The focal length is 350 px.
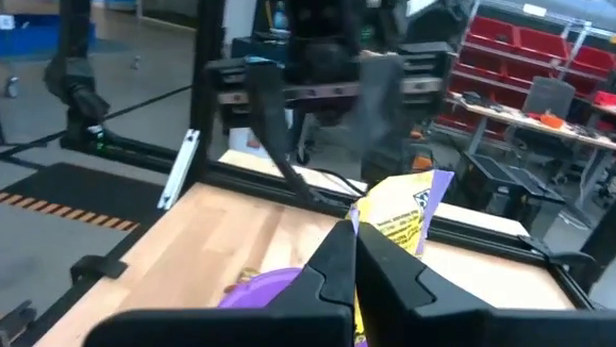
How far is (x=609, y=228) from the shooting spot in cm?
163.3

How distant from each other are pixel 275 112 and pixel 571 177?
4.222 meters

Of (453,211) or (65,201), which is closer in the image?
(453,211)

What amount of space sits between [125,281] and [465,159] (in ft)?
7.954

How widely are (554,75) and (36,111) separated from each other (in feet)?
16.514

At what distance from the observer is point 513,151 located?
338.4 cm

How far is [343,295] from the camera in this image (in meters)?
0.062

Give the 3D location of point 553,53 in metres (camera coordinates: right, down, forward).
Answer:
(2.721, -1.324, 3.686)

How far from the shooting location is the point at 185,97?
12.380 ft

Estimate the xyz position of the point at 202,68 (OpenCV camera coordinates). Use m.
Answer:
(-0.181, -0.180, 0.602)

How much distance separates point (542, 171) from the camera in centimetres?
341.9

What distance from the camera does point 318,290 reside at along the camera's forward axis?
0.064 meters

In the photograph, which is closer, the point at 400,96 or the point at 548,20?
the point at 400,96

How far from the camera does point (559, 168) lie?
3.387 m

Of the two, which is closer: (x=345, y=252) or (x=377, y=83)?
(x=345, y=252)

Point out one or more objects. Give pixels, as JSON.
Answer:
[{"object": "yellow packet", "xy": [378, 224]}]

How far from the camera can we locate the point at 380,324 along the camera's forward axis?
73 millimetres

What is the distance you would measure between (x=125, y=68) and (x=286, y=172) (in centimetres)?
435.0
